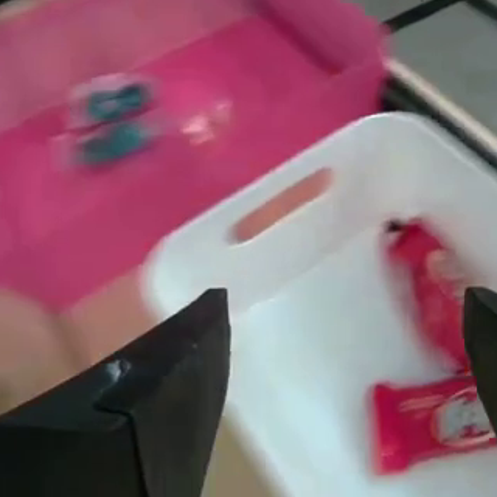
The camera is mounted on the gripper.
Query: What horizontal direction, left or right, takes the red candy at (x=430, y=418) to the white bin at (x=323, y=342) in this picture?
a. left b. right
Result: a
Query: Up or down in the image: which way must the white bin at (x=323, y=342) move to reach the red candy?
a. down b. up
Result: a
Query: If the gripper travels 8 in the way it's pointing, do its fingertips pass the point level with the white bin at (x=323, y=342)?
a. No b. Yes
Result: b
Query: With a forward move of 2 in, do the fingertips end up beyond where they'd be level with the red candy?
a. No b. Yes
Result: a
